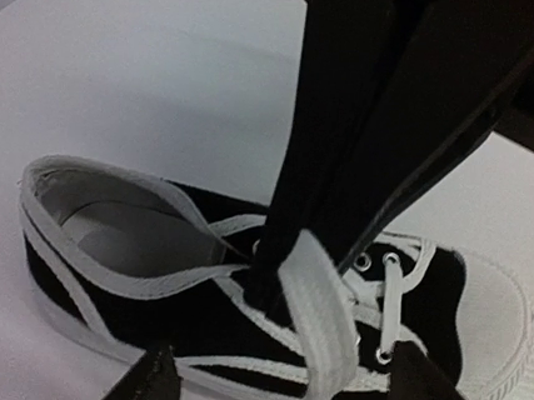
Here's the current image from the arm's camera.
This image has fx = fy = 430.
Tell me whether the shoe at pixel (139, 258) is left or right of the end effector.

left

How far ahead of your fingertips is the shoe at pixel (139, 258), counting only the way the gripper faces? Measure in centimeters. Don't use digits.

eight centimetres

